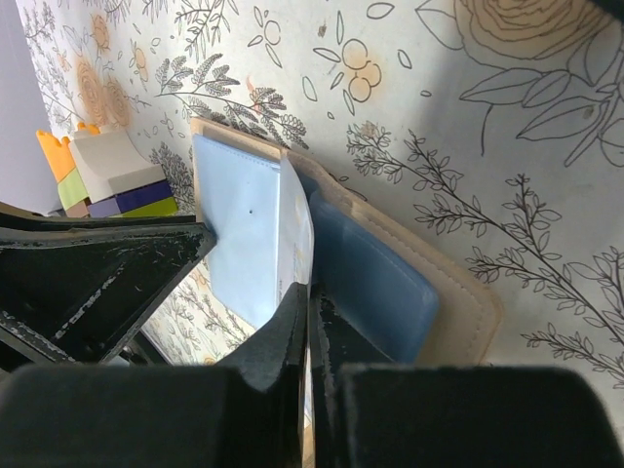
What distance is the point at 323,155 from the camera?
150 mm

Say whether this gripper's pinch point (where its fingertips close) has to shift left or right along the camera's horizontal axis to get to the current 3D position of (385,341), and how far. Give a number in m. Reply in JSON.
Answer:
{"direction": "right", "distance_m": 0.025}

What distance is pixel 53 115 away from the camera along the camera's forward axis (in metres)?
0.364

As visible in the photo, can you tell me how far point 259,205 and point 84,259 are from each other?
7.9 centimetres

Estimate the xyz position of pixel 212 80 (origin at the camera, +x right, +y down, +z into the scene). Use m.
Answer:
(-0.043, -0.065, 0.180)

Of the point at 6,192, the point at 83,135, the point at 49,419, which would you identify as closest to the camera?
the point at 49,419

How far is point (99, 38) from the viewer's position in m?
0.242

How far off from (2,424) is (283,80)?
0.454ft

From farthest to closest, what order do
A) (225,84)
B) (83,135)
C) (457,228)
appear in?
(83,135), (225,84), (457,228)

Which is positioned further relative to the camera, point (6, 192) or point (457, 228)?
point (6, 192)

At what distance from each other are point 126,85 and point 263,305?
15.0 cm

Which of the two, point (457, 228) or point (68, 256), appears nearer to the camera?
point (457, 228)

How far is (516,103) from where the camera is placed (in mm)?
99

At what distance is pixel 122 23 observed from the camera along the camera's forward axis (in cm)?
21.7

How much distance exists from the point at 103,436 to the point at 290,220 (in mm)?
135

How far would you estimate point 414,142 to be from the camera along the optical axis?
0.400 feet

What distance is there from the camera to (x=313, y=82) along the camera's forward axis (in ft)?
0.461

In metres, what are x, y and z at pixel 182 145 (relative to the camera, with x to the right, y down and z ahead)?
(-0.067, -0.046, 0.219)

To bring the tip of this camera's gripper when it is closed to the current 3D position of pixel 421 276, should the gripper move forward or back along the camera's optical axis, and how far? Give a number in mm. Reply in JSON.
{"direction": "back", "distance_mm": 22}

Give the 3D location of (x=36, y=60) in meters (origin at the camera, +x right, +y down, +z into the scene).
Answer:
(-0.225, -0.141, 0.342)

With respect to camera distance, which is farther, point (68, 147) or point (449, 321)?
point (68, 147)

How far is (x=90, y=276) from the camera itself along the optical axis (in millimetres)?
180

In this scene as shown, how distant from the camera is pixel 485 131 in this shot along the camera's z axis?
0.106 metres

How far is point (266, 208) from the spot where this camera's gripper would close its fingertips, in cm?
4.3

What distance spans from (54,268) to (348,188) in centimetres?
12.7

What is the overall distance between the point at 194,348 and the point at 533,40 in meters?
0.303

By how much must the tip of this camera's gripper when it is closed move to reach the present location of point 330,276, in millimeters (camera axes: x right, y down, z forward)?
(7, -5, 4)
